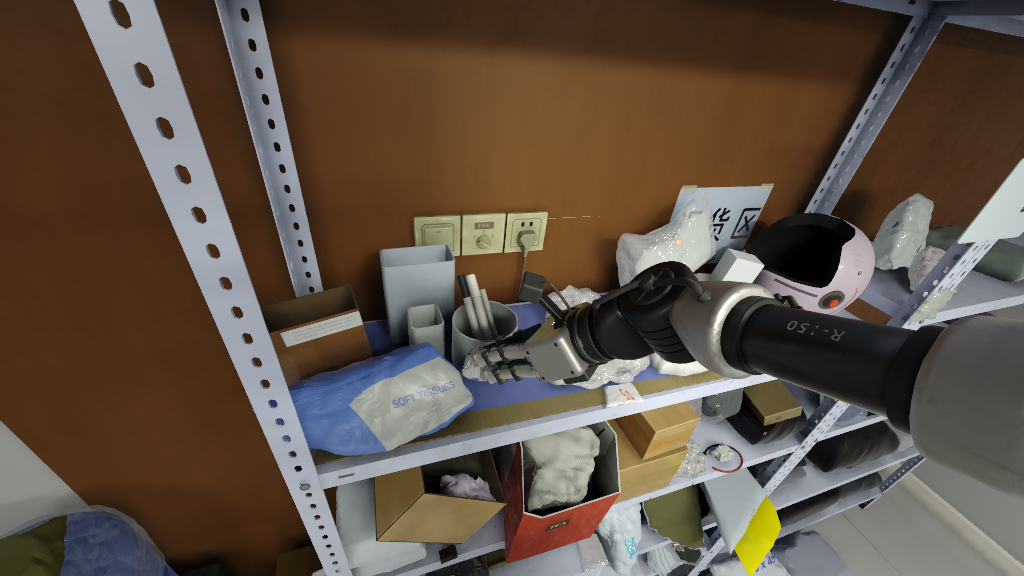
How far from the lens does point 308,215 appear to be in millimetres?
624

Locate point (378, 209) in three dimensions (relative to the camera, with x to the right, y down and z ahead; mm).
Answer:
(-230, -135, 655)

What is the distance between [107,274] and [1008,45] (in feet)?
6.31

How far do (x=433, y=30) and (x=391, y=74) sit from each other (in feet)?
0.28

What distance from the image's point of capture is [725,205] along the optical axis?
910 mm

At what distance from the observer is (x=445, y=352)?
0.68 m

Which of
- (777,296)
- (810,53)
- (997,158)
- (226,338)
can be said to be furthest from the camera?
(997,158)

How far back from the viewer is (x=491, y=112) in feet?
2.05

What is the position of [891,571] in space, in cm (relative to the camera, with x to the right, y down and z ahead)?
(174.7, 130.5, 174.7)

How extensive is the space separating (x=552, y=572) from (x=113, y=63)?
1.29m

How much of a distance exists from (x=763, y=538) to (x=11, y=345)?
1.65 meters

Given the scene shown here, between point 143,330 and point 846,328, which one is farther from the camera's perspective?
point 143,330

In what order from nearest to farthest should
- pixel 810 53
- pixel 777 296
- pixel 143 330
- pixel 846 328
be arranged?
pixel 846 328 → pixel 777 296 → pixel 143 330 → pixel 810 53

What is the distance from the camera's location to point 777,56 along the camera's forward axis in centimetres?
73.3

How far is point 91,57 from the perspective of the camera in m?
0.45

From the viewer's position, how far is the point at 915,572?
5.751 ft

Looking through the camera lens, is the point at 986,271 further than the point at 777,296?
Yes

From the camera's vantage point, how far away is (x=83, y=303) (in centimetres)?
59.2

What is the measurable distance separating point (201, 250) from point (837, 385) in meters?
0.43

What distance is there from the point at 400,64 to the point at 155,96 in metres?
0.38

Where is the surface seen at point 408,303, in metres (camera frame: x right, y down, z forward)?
(-0.176, 0.026, 0.644)

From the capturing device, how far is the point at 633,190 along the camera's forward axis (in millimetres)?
802
